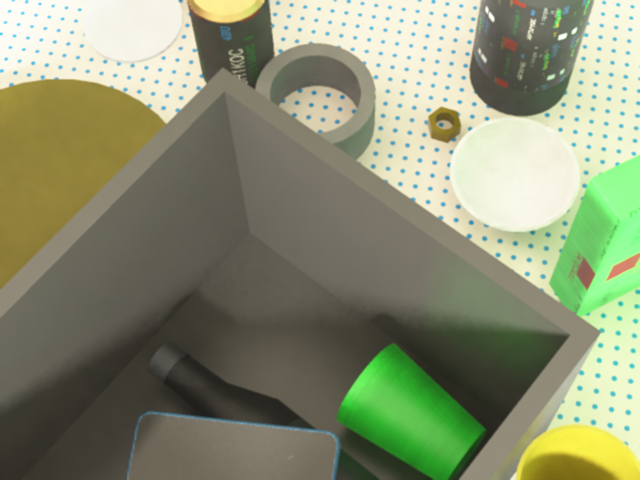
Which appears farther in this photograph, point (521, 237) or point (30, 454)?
point (521, 237)

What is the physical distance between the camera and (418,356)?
910 mm

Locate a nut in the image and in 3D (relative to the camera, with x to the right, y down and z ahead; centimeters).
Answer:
[444, 116], at (10.7, -10.7, 100.2)

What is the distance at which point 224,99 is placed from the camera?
774 millimetres

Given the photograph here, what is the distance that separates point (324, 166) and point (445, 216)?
0.801 ft

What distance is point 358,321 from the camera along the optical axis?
927mm

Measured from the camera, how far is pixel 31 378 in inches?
31.01

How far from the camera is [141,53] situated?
104.0 cm

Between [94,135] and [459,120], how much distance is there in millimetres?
314

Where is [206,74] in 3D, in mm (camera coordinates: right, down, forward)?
(-98, -143, 1003)

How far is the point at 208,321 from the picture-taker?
0.930 m

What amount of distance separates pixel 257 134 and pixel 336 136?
6.80 inches

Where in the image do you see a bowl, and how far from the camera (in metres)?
(515, 174), 0.979 metres

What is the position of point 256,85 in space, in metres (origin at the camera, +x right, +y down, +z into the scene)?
(-0.053, -0.129, 0.971)

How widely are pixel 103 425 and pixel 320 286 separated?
20.3cm

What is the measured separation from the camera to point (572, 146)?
0.994 metres

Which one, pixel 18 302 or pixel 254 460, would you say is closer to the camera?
pixel 18 302

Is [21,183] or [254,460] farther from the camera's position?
[21,183]

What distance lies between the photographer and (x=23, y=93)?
3.320 feet
